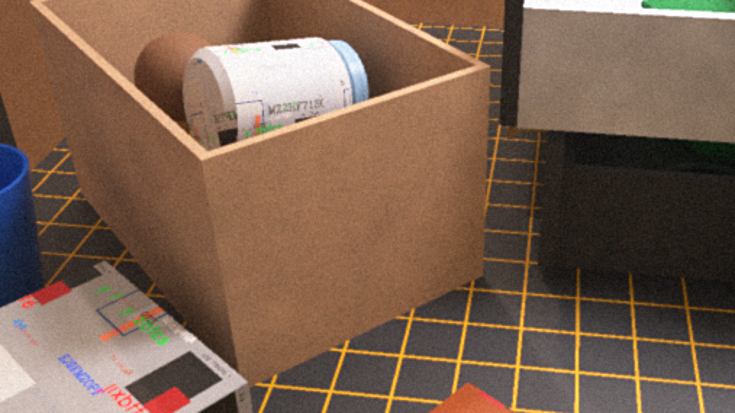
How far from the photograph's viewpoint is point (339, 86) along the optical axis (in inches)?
24.75

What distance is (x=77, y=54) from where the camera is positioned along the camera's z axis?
0.622 m

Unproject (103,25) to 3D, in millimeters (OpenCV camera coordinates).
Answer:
(-208, -143, 722)

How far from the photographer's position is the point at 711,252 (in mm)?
612

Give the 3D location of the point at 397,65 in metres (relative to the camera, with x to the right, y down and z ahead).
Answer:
(0.023, -0.103, 0.647)

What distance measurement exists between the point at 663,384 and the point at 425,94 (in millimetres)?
240

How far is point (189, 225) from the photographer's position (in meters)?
0.538

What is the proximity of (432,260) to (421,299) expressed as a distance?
0.105ft

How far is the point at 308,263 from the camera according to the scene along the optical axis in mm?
551

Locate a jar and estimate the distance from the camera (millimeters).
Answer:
(267,87), 599 millimeters

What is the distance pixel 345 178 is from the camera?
0.538 metres

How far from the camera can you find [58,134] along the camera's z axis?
100.54 inches

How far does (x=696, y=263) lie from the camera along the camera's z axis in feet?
2.031
